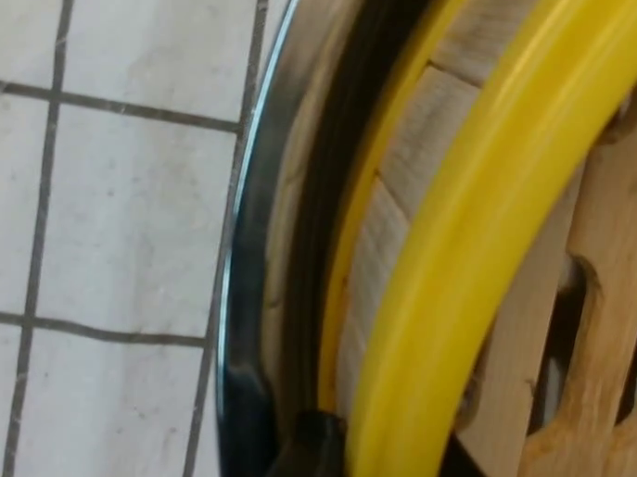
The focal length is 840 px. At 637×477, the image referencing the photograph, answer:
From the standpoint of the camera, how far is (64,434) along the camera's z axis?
7.26 inches

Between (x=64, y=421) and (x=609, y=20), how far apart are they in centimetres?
15.4

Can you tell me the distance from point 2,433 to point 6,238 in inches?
1.68

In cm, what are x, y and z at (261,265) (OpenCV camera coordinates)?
(-0.7, 0.4, 11.0)

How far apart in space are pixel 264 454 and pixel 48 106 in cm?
9.7

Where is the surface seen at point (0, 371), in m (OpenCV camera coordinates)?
(-0.068, 0.029, 0.182)

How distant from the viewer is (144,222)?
18.0 centimetres

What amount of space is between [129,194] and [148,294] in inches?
0.85

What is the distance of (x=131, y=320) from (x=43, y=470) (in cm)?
3.9

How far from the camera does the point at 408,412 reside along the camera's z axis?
7.4 centimetres

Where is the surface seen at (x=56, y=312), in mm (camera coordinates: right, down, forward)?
(-56, 16, 181)

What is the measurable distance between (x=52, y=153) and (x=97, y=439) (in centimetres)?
6.3

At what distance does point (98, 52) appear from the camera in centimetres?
17.4

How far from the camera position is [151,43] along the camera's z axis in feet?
0.572

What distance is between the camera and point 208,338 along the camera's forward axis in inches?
7.26

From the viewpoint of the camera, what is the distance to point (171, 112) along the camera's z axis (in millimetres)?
177

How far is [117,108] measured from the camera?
176mm

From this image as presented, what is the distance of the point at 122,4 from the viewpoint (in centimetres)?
17.3
